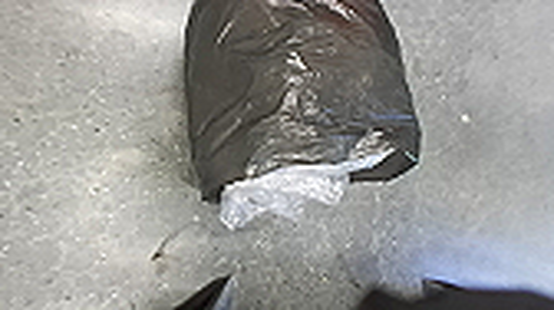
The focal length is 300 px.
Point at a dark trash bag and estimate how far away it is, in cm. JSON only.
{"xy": [298, 97], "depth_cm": 26.7}
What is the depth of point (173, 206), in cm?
46.3
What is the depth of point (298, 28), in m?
0.284
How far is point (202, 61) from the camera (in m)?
0.317
